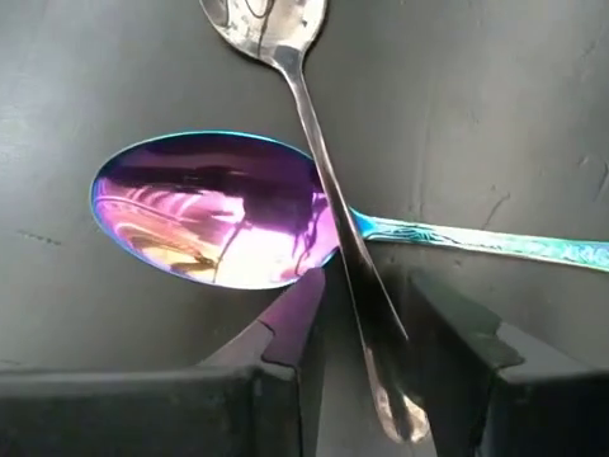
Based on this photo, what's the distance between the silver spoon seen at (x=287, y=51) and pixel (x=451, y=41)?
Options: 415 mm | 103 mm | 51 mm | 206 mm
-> 51 mm
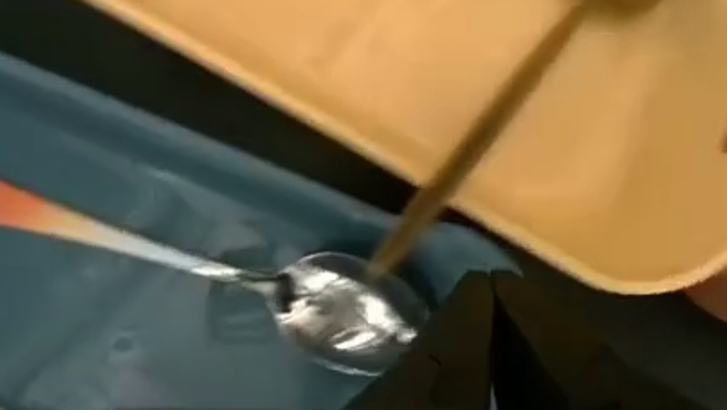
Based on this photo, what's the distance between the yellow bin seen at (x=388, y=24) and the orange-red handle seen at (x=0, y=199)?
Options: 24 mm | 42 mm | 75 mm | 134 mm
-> 134 mm
